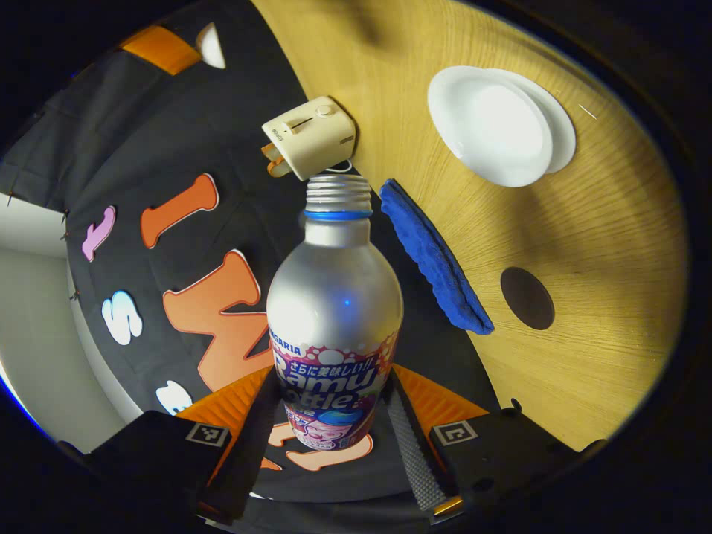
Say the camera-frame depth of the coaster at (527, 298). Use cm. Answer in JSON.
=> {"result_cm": 24.2}
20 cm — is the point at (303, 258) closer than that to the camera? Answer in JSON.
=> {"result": true}
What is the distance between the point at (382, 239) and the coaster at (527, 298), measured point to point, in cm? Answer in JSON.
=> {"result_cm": 40.1}
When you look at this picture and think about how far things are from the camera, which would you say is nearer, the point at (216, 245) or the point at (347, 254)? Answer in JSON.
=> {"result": "point at (347, 254)"}
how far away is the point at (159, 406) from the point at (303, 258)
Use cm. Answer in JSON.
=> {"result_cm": 95.7}
